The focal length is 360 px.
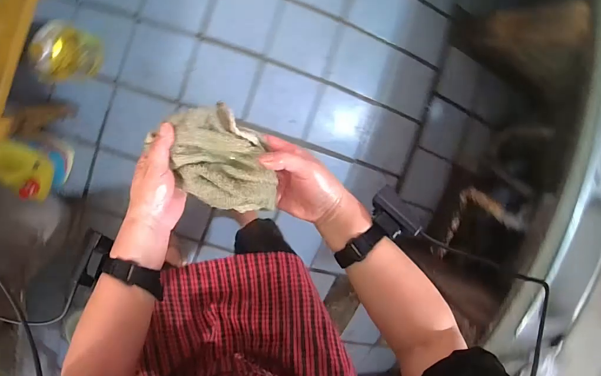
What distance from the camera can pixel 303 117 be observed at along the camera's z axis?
118.1 centimetres

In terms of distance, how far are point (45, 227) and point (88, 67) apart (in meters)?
0.490

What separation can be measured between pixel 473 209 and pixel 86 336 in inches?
63.12

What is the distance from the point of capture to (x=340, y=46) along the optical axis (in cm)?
114.3

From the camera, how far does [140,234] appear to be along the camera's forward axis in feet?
1.217

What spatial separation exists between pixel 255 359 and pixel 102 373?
1.155ft

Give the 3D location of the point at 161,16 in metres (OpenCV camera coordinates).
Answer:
(-0.418, -0.534, 0.975)

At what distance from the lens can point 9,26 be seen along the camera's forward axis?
416mm

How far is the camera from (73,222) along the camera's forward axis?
3.421 feet

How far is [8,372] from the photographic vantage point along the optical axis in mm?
769

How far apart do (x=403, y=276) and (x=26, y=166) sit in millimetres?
909

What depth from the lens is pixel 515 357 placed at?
878 mm

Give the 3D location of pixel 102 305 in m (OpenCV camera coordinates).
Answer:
(-0.209, 0.136, 0.340)

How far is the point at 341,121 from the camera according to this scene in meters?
1.241

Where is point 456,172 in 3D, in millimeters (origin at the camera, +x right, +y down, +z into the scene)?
(677, -47, 1458)

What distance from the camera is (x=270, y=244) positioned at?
87.6cm

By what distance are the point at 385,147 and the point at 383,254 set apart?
0.955 meters
